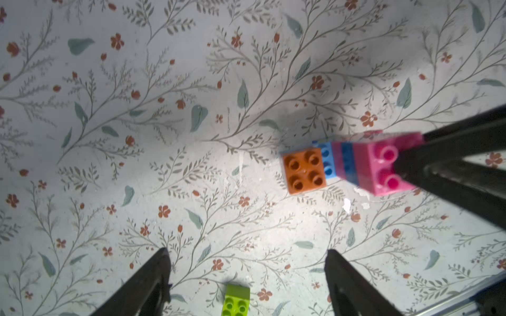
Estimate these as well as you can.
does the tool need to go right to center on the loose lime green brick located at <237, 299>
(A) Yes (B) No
B
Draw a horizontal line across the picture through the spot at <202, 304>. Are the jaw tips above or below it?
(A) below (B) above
B
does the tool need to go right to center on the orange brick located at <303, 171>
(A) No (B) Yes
B
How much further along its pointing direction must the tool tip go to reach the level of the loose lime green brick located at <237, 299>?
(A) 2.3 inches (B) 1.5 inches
A
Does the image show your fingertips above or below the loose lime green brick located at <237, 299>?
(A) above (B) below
A
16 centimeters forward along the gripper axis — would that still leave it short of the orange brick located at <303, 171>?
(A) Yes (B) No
B
